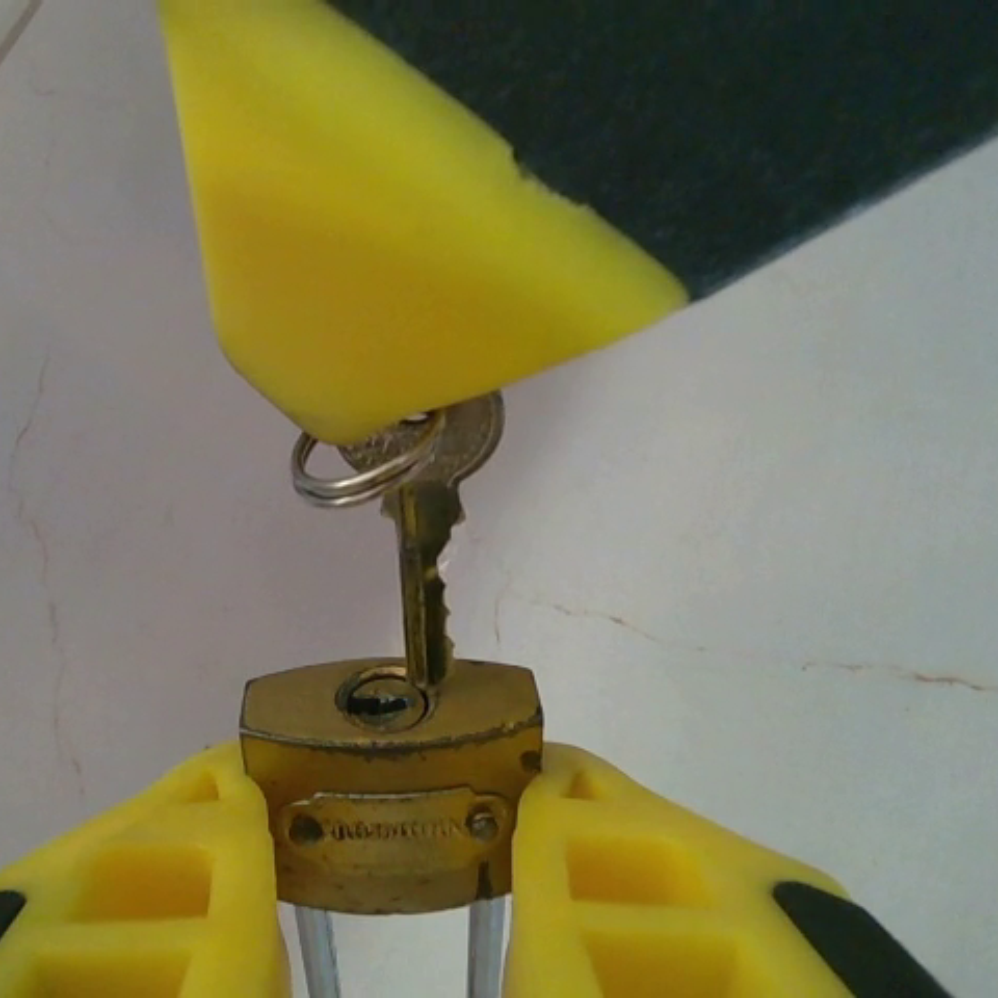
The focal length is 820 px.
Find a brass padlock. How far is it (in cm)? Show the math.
Pixel: (391, 780)
Edges: (260, 786), (524, 786)
Apparent span = 524 - 260 = 264 px
Real span: about 2.6 cm
Depth = focal length * real span / apparent span = 820 * 2.6 / 264 = 8.1 cm
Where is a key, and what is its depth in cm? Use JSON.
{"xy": [423, 508], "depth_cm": 8.0}
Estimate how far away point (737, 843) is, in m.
0.070
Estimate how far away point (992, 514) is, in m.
0.199
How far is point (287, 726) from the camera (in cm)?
8.2
